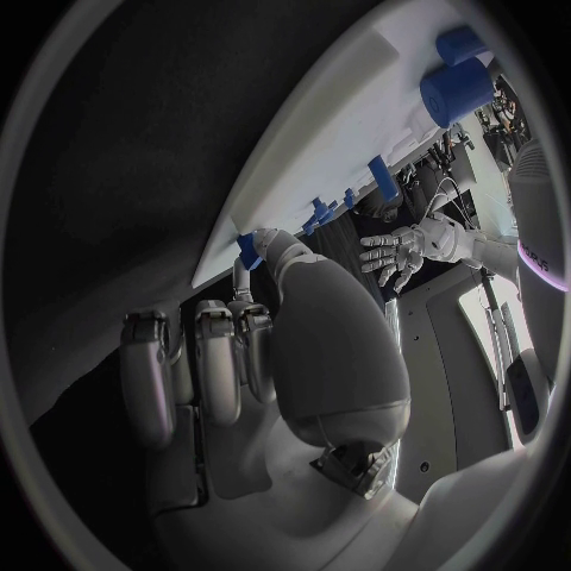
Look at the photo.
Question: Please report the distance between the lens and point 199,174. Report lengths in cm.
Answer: about 6.2 centimetres

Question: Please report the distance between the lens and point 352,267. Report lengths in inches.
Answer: about 69.6 inches

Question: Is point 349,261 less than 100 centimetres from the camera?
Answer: no

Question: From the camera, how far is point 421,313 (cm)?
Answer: about 181.3 centimetres

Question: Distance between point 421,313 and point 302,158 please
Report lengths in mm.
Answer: about 2732 millimetres

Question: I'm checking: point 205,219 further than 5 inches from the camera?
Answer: no

